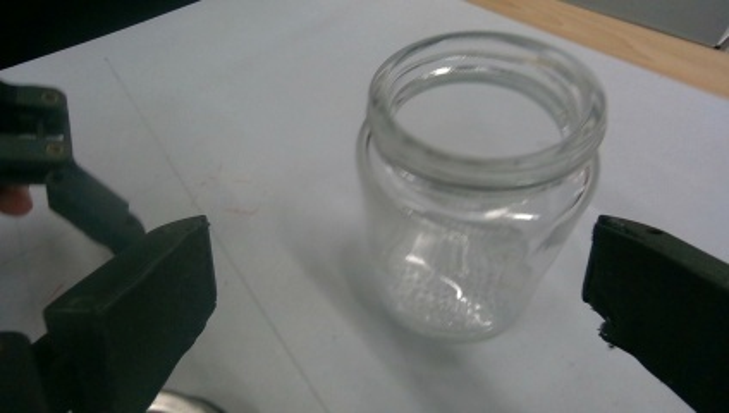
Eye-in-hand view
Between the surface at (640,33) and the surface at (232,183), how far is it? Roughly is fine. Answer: 365 millimeters
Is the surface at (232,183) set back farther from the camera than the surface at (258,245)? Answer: yep
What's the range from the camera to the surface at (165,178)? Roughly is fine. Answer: 239 millimeters
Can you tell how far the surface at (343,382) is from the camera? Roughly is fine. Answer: 154 millimeters
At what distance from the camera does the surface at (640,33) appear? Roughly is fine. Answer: 326 millimeters
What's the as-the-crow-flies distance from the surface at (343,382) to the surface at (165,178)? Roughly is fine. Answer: 172 millimeters
